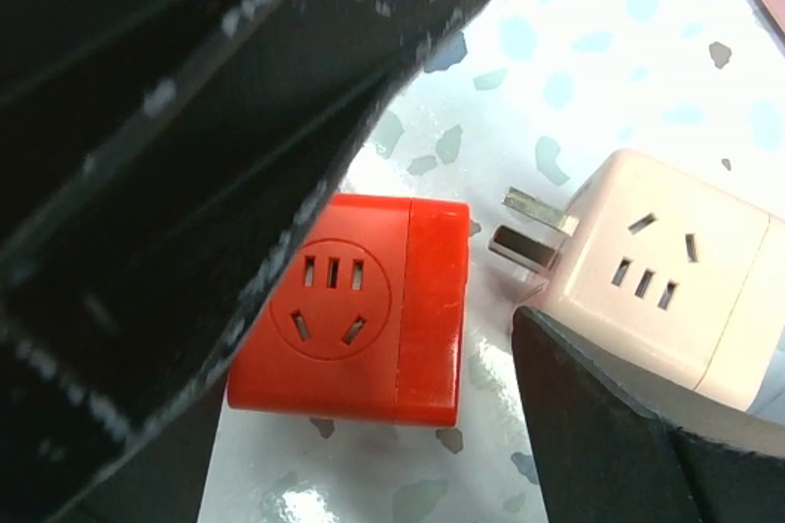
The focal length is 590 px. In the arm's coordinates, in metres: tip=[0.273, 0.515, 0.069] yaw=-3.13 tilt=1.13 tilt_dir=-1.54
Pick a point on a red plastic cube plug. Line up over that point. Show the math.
Red plastic cube plug: at (356, 338)
Spot straight below the gripper: (370, 321)
Offset right in the picture ≈ -0.004 m
Offset up in the picture ≈ -0.004 m
Picture right, in the arm's axes = (cos(yaw), sin(yaw)) = (cos(-3.13), sin(-3.13)) = (-1.000, -0.012)
Picture up, in the arm's axes = (-sin(yaw), cos(yaw)) = (0.012, -1.000)
Move = offset right * picture right + offset up * picture up = -0.004 * (-1.000, -0.012) + (-0.004) * (0.012, -1.000) = (0.004, 0.004) m
New position = tip + move = (0.273, 0.515) + (0.004, 0.004) = (0.277, 0.519) m
Distance to move = sqrt(0.004^2 + 0.004^2) = 0.006 m
Lined up before the move (within 0.02 m)? 0.006 < 0.02, so yes
